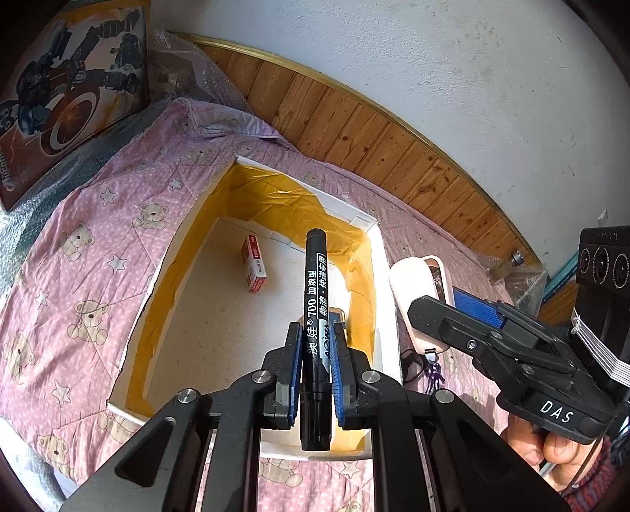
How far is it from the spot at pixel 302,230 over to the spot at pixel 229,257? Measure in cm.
around 11.9 cm

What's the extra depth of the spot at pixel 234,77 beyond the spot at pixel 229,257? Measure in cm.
around 13.9 cm

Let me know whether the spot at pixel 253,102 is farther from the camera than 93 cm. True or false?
false

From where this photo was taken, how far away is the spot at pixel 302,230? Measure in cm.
around 37.4 cm

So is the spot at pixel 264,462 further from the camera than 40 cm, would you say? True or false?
false

